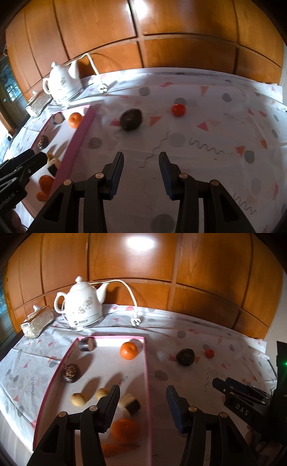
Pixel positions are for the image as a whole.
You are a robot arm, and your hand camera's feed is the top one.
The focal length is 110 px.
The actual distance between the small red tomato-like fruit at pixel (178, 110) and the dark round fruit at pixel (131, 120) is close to 10 centimeters.
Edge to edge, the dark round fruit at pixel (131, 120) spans 5 centimeters.
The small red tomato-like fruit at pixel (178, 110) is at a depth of 22 centimeters.
